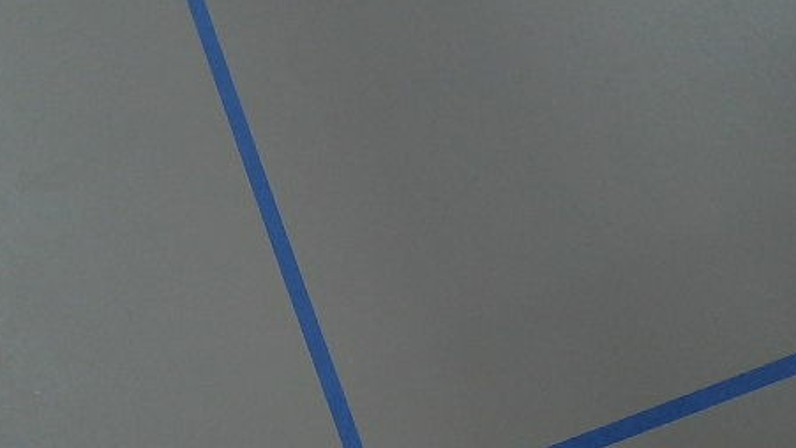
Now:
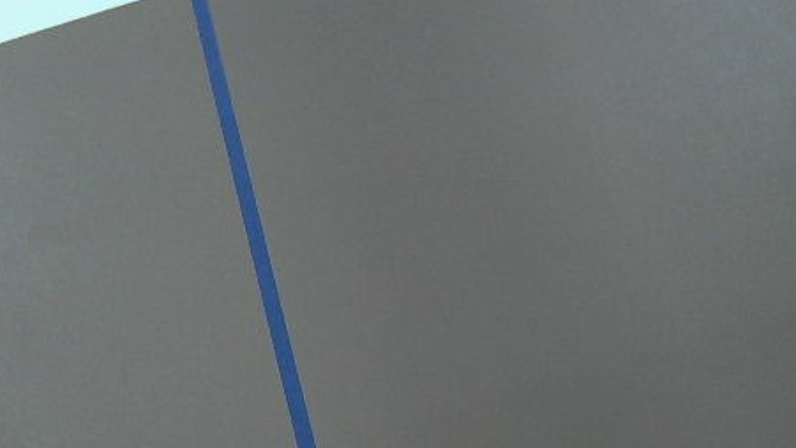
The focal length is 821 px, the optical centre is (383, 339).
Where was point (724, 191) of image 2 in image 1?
[737, 69]
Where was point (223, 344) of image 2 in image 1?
[229, 275]
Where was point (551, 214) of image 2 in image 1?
[558, 109]
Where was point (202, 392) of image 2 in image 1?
[212, 326]
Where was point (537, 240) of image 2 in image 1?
[546, 138]
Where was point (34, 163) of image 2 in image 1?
[16, 108]
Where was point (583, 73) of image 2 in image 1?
out of view
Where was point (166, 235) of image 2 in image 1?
[160, 169]
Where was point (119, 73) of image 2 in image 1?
[94, 7]
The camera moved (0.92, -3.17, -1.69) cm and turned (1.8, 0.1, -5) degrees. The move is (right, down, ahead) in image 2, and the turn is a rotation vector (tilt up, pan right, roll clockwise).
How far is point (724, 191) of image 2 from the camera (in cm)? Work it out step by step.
Match in image 1: (737, 69)
Lens distortion: small
Without the rotation = (737, 69) rotated by (-1.8, -0.1, 5) degrees = (753, 129)
Disparity in y = 129 - 191 = -62 px
Pixels from centre = 129 - 339 = -210 px
Depth = (focal length × move down - pixels from centre × move ahead) / disparity = (821 × (-3.17) - (-210) × (-1.69)) / (-62) = (-2602.57 - 354.9) / (-62) = -2957.47 / (-62) = 47.7 cm
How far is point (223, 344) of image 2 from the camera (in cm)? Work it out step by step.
Match in image 1: (229, 275)
Lens distortion: small
Without the rotation = (229, 275) rotated by (-1.8, -0.1, 5) degrees = (233, 288)
Disparity in y = 288 - 344 = -56 px
Pixels from centre = 288 - 339 = -51 px
Depth = (focal length × move down - pixels from centre × move ahead) / disparity = (821 × (-3.17) - (-51) × (-1.69)) / (-56) = (-2602.57 - 86.19) / (-56) = -2688.76 / (-56) = 48.0 cm
